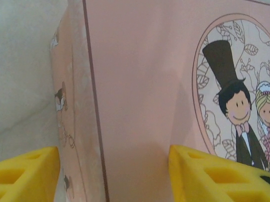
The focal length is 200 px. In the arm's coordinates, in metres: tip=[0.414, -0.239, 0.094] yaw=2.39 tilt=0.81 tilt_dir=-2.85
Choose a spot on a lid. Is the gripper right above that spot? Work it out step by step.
Lid: pixel (144, 77)
Where the gripper would land: (113, 157)
Error right in the image ≈ 0.017 m
Error up in the image ≈ 0.040 m
Image right, in the arm's axes = (cos(yaw), sin(yaw)) = (cos(2.39), sin(2.39)) = (-0.731, 0.683)
Image up, in the arm's axes = (-sin(yaw), cos(yaw)) = (-0.683, -0.731)
Move = error right · image right + error up · image up = 0.017 · (-0.731, 0.683) + 0.040 · (-0.683, -0.731) = (-0.040, -0.018) m
Goal = tip + move = (0.414, -0.239) + (-0.040, -0.018) = (0.374, -0.257) m
Distance to move = √((-0.040)² + (-0.018)²) = 0.044 m
Lined up (within 0.02 m)? 0.044 ≥ 0.02, so no
